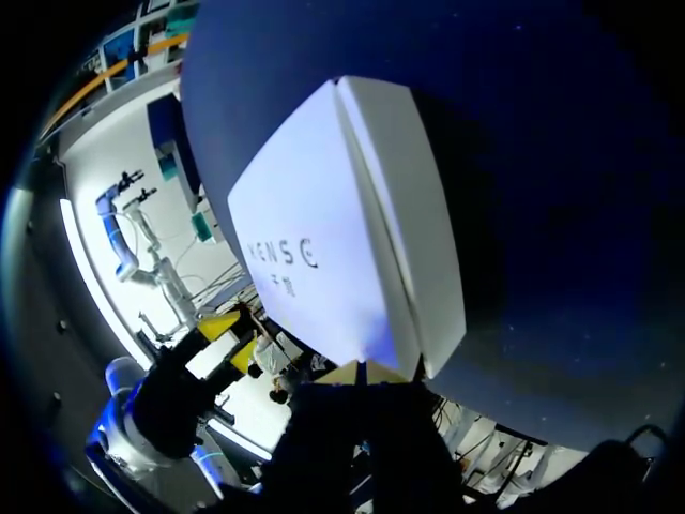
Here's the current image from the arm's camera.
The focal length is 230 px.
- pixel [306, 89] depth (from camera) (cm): 10.4
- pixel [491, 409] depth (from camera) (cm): 15.1
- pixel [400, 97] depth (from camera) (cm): 6.7
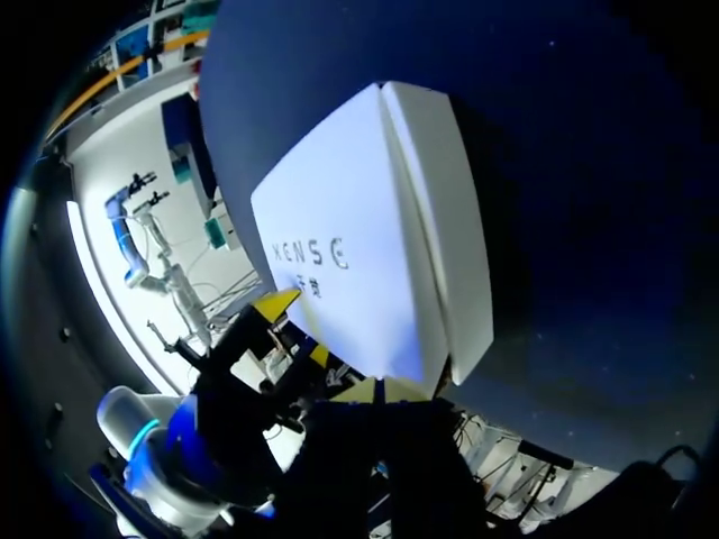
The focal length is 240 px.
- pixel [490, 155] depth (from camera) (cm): 8.1
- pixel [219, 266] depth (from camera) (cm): 248.8
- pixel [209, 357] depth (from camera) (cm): 13.3
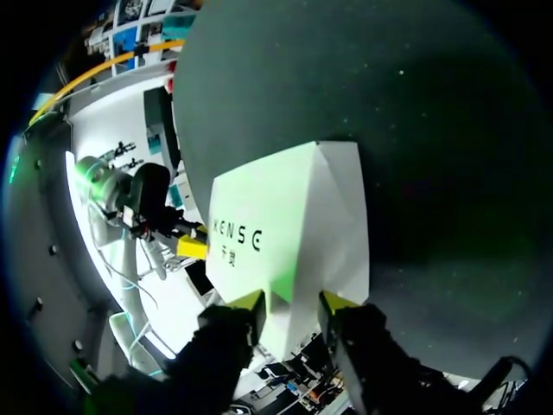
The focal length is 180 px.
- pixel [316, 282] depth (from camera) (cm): 10.3
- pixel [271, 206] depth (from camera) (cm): 11.1
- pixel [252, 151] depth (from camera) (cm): 21.5
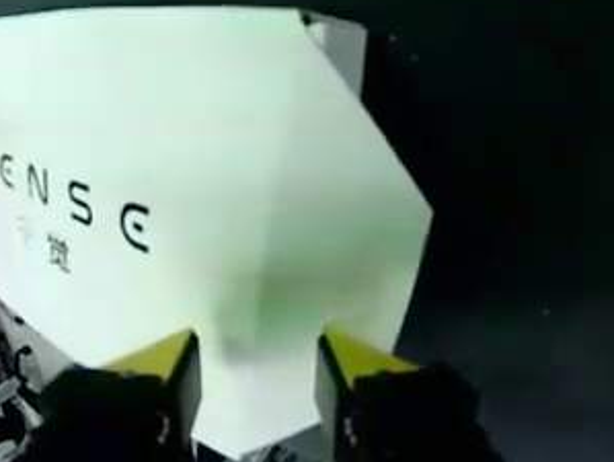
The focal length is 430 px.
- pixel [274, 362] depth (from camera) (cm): 12.5
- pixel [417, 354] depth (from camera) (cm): 15.6
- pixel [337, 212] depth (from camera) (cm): 10.6
